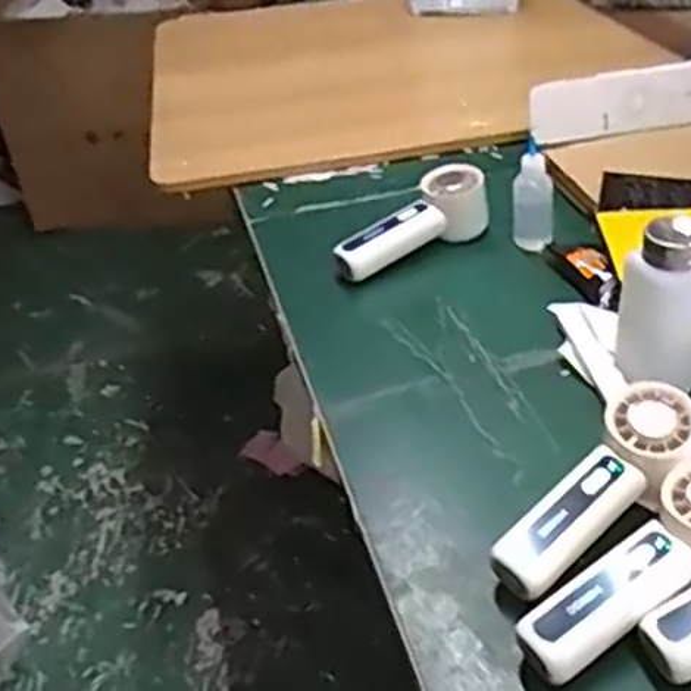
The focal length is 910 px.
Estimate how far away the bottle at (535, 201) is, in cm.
81.3
